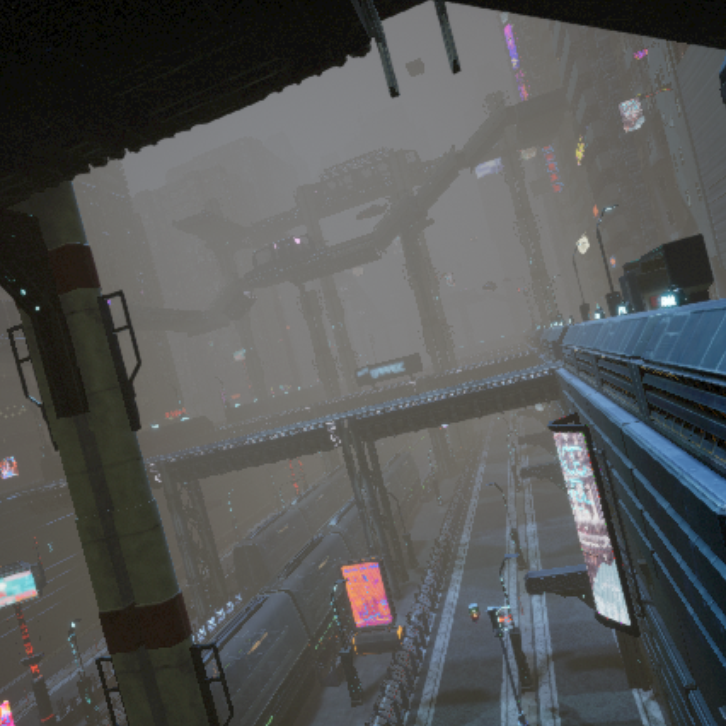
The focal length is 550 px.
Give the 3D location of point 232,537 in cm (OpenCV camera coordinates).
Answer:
(-1470, 1985, 6104)

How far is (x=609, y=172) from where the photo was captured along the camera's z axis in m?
51.4

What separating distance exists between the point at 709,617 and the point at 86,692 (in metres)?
31.5

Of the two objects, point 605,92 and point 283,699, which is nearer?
point 283,699

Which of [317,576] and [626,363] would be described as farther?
[317,576]

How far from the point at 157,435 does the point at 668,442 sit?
56298 mm

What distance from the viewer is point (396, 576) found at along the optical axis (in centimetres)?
3666

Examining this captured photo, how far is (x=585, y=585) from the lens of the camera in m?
20.7

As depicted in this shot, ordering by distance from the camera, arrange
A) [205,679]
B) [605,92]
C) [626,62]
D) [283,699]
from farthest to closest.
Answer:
[605,92], [626,62], [283,699], [205,679]

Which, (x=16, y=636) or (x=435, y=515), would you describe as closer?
(x=16, y=636)

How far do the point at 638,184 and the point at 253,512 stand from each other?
57278mm

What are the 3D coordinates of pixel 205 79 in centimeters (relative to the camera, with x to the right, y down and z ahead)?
(-279, -499, 985)

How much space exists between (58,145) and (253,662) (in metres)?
22.0

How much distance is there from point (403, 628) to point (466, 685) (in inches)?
190

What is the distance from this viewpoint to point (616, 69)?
45480 millimetres

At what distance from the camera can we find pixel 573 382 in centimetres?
2193

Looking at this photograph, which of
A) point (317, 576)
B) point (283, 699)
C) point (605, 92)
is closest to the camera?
point (283, 699)

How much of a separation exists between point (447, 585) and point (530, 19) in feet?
259

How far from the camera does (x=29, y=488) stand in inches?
1685

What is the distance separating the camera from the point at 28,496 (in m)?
40.2

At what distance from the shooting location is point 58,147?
10.8m

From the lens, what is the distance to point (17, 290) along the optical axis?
499 inches

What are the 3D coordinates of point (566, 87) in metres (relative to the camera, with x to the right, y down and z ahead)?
(21.94, -29.46, 59.50)
